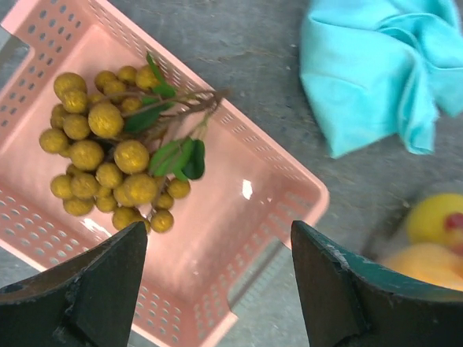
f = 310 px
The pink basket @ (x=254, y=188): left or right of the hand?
Right.

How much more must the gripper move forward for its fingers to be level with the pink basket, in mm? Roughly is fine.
142 mm.

